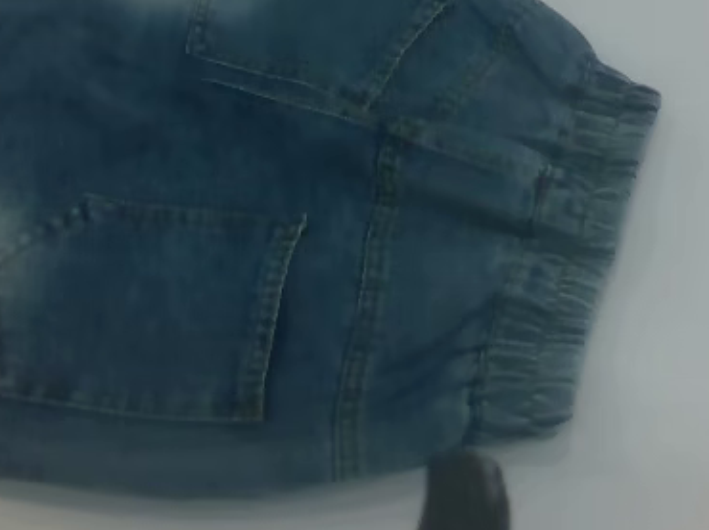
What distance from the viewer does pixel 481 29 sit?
0.65 m

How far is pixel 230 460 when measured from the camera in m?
0.48

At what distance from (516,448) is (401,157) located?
155 millimetres

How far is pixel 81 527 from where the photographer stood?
0.47 metres

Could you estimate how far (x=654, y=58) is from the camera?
63.8cm

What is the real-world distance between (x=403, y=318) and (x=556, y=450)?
0.09 m

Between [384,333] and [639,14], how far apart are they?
27.3 centimetres

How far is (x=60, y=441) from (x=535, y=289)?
0.710 ft

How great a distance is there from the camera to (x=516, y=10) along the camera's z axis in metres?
0.65

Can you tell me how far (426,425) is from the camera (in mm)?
495

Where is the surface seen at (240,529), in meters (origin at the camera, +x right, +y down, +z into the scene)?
(-0.045, 0.105, 0.467)

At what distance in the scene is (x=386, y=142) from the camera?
1.889 ft

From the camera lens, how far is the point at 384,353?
1.658 feet

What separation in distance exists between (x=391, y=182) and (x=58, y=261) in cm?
16.0

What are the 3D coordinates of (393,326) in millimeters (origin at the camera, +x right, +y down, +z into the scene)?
(17, 27, 512)

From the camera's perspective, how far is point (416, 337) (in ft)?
1.68

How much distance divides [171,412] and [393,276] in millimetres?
117

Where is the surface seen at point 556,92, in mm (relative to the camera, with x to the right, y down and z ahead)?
(108, -92, 620)
